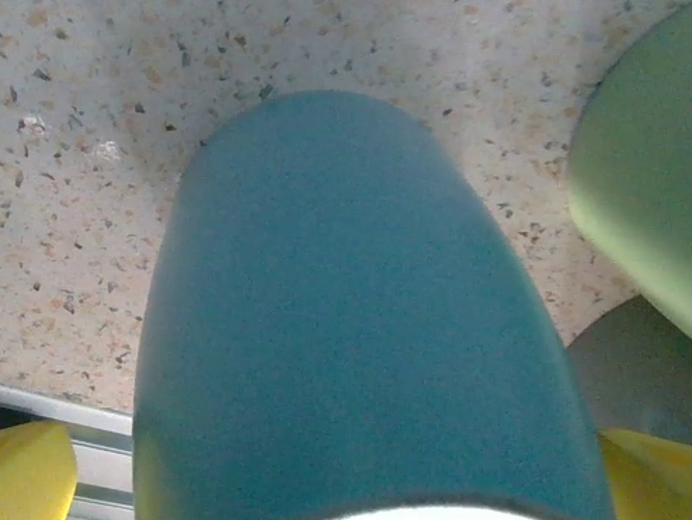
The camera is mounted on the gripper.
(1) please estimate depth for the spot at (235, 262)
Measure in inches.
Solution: Approx. 3.5 inches.
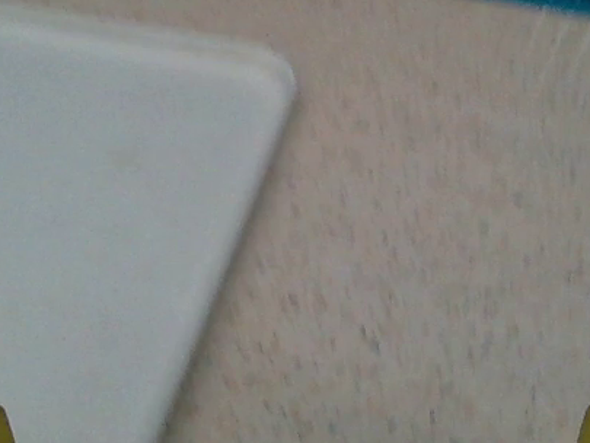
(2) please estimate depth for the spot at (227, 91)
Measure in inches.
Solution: Approx. 12.1 inches.
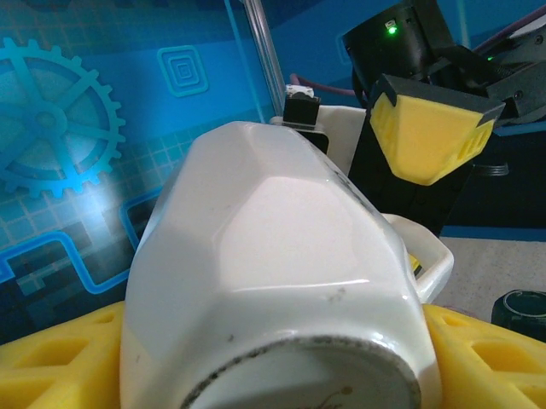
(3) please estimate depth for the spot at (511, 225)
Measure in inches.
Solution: Approx. 28.4 inches.
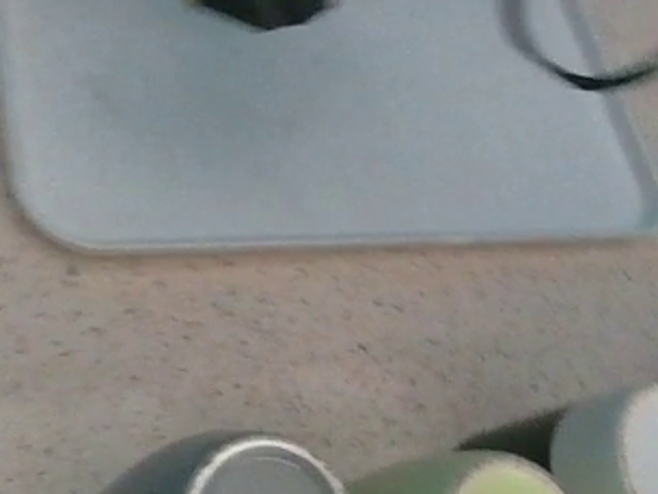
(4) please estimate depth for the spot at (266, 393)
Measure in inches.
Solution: Approx. 14.1 inches.
